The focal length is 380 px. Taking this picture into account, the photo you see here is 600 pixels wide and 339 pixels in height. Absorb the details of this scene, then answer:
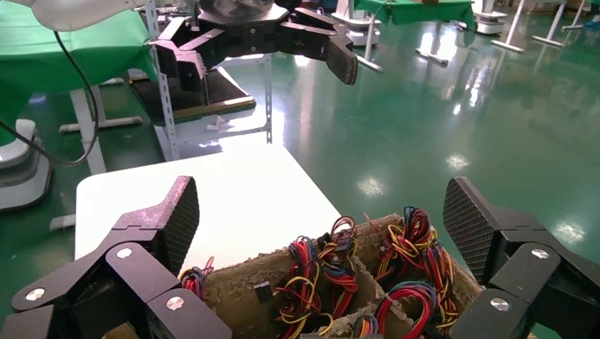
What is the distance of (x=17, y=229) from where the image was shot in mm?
1669

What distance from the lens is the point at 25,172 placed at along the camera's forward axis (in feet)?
5.81

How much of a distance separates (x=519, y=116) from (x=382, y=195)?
1.45m

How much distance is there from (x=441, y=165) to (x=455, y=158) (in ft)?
0.44

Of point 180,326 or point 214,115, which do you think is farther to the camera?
point 214,115

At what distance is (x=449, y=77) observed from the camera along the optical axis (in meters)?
3.20

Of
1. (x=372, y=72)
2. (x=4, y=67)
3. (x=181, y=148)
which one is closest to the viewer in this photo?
(x=4, y=67)

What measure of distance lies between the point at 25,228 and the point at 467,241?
79.63 inches

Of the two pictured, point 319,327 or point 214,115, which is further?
point 214,115

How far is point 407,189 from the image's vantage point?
192.1 cm

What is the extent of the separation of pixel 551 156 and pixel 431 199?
94.5cm

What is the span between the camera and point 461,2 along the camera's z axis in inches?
124.13

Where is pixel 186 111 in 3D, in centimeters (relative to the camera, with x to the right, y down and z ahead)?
(-47.1, -23.9, 155.8)

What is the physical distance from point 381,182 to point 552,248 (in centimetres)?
189.8

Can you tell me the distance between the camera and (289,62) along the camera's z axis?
347.7 cm

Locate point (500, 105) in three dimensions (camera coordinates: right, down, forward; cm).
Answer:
(147.1, -46.9, 277.1)

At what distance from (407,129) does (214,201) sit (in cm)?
183.2

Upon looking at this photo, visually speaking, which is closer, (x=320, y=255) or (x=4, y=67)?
(x=320, y=255)

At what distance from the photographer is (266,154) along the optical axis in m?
1.05

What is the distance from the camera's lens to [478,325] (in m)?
0.07

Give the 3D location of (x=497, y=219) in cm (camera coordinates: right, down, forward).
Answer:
(6.0, 1.5, 11.5)

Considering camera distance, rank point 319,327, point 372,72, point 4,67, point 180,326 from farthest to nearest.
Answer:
point 372,72
point 4,67
point 319,327
point 180,326

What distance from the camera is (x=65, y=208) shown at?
5.863 feet
